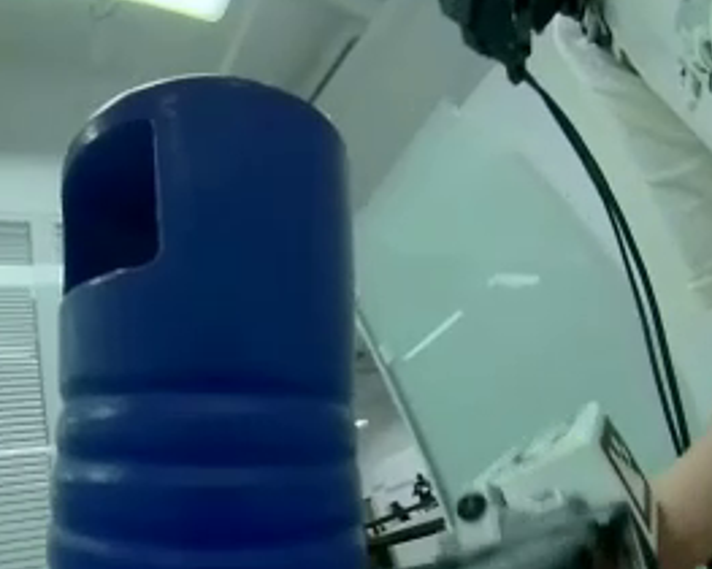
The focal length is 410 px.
Checking the point at (x=364, y=166) against the point at (x=464, y=77), the one with less depth is the point at (x=464, y=77).
Checking the point at (x=150, y=77) against the point at (x=109, y=28), the one with less depth is the point at (x=109, y=28).
Checking the point at (x=388, y=41) against the point at (x=412, y=369), the one with less depth is the point at (x=412, y=369).
The distance between the camera and the point at (x=58, y=17) comes out to 178 centimeters.
The straight-line distance between the point at (x=464, y=77) and the point at (x=364, y=166) is 83 centimeters.
